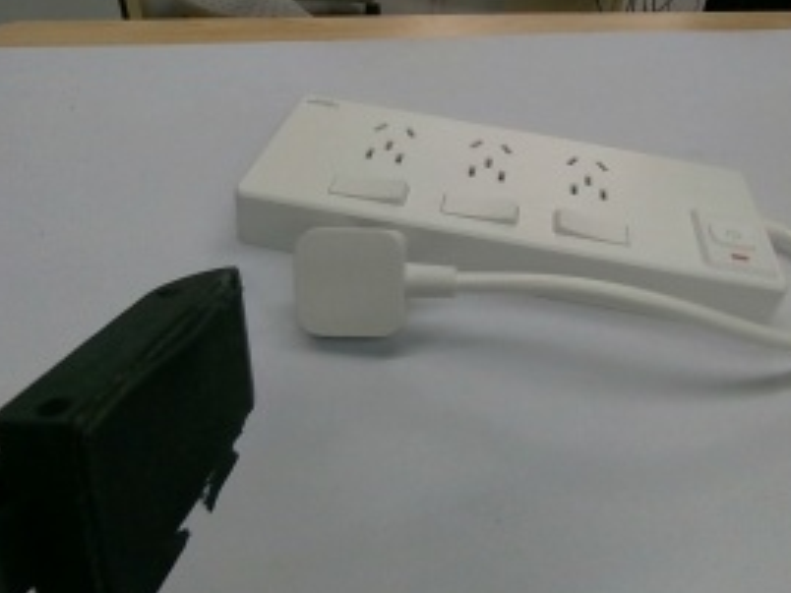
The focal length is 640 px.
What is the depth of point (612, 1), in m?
1.700
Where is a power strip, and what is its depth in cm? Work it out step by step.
Pixel: (506, 202)
Opposite edges: (252, 166), (770, 241)
Size in the image = √((770 − 252)² + (241 − 166)²) = 523 px
Real size ≈ 21.1 cm
Depth = focal length × real size ÷ size in the image = 640 × 21.1 ÷ 523 = 25.8 cm
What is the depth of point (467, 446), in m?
0.198
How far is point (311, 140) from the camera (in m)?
0.274
